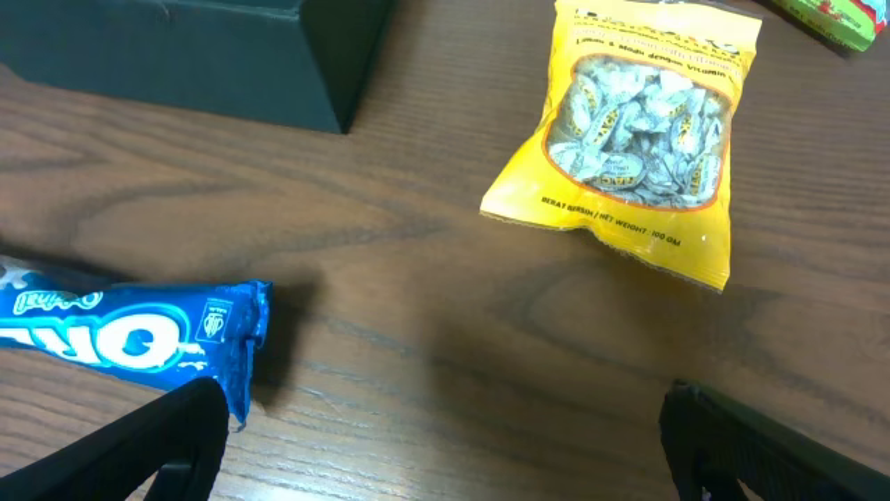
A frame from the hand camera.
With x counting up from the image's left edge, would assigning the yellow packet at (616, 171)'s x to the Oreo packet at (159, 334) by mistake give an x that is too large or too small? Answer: too large
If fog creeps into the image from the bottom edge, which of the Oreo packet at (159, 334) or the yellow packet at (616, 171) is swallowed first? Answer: the Oreo packet
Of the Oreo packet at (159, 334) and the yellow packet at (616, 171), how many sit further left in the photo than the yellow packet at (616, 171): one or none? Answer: one
